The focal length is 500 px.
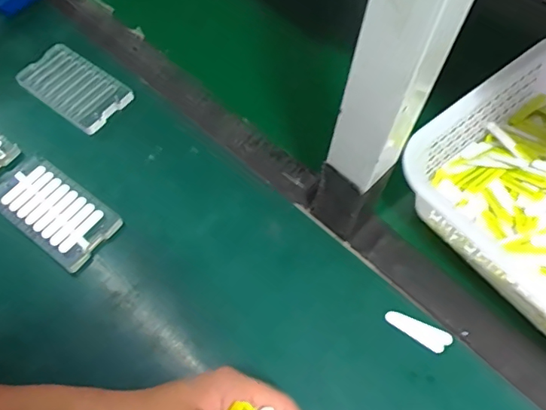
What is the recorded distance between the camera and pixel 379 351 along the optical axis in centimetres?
42.8

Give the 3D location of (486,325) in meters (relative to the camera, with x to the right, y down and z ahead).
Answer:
(0.181, 0.102, 0.435)

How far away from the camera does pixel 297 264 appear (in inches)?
18.03

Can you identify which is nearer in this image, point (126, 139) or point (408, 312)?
point (408, 312)

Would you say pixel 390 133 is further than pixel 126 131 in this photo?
No

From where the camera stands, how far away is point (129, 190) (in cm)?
49.6

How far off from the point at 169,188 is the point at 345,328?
218 millimetres

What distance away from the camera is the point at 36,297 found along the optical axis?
443 millimetres

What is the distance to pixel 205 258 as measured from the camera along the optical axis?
46.1cm

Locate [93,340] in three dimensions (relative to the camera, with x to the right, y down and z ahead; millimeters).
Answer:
(-155, 117, 421)

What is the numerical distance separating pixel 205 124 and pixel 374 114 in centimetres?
25.5

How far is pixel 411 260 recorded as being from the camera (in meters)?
0.47

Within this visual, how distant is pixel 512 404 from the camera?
1.341ft

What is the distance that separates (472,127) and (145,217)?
328 millimetres

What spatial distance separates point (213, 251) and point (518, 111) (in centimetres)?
34.8

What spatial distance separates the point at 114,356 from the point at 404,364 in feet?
0.80

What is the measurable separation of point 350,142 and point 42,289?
1.003ft

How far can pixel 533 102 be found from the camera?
21.19 inches

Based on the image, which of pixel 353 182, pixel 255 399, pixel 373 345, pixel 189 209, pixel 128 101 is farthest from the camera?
pixel 128 101

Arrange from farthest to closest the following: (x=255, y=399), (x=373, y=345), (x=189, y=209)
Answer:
(x=189, y=209) → (x=373, y=345) → (x=255, y=399)

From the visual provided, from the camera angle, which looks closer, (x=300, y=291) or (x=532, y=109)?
(x=300, y=291)

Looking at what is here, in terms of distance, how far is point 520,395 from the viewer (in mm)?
413

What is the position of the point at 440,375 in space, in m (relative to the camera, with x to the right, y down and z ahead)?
(0.138, 0.141, 0.420)
